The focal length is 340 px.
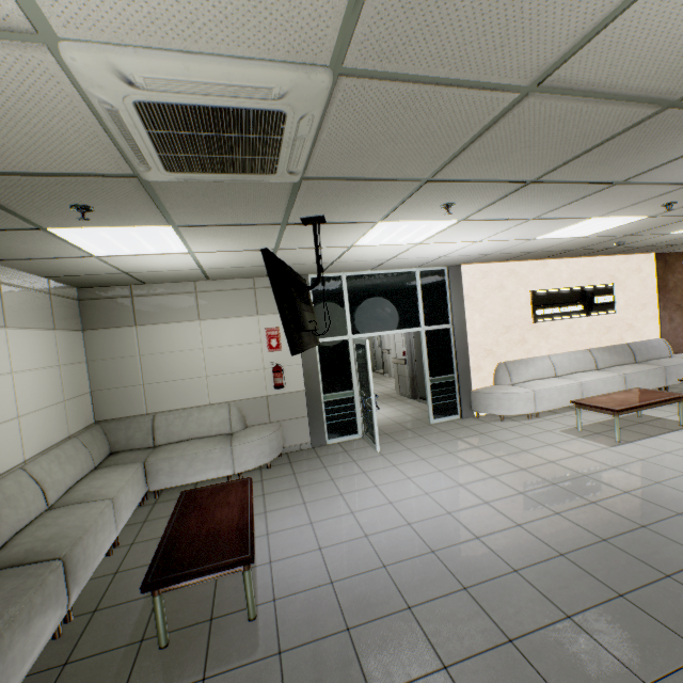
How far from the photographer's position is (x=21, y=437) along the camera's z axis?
12.5ft

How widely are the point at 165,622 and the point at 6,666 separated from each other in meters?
0.87

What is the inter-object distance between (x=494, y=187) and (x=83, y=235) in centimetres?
368

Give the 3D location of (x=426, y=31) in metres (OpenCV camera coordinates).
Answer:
(0.32, -1.16, 1.28)

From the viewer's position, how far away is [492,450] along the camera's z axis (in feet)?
18.0

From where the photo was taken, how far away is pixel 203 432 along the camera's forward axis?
5730 mm

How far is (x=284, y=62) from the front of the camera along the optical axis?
4.51 ft

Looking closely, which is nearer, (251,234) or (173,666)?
(173,666)

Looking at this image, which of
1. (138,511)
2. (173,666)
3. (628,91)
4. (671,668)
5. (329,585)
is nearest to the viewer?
(628,91)

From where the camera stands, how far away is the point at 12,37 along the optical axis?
1151 mm

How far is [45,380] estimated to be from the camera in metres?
4.36

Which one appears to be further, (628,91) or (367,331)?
(367,331)

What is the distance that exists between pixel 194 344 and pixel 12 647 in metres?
4.29

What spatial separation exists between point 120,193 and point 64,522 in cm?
312

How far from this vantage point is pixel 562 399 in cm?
694

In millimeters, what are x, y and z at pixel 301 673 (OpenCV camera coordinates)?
(-261, 2169, 2229)

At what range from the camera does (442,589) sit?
280 cm

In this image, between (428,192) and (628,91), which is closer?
(628,91)

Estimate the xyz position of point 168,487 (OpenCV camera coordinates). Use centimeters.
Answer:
(-257, 216, 505)

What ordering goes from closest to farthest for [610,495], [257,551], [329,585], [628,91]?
[628,91] → [329,585] → [257,551] → [610,495]

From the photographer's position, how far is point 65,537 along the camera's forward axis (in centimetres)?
306

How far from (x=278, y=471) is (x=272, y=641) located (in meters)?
3.14

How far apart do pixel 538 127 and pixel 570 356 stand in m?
7.31
